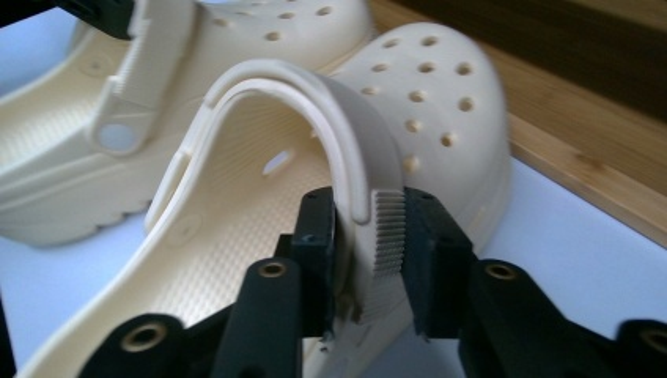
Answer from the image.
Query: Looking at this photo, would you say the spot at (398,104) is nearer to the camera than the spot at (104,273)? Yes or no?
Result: yes
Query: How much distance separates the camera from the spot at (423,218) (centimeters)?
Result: roughly 8.1 cm
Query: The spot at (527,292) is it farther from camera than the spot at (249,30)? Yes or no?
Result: no
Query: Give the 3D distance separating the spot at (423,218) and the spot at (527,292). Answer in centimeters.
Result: roughly 2.7 cm
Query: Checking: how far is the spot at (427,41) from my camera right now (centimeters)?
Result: roughly 17.2 cm
